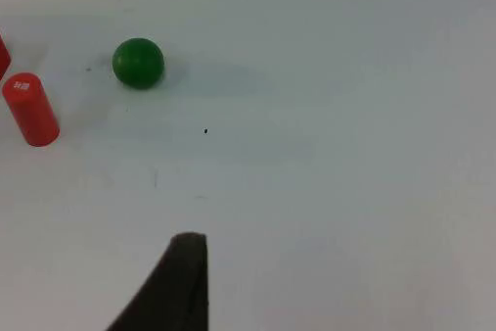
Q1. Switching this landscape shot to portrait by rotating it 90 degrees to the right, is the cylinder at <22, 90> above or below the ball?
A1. above

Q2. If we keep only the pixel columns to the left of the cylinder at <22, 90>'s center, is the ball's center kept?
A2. no

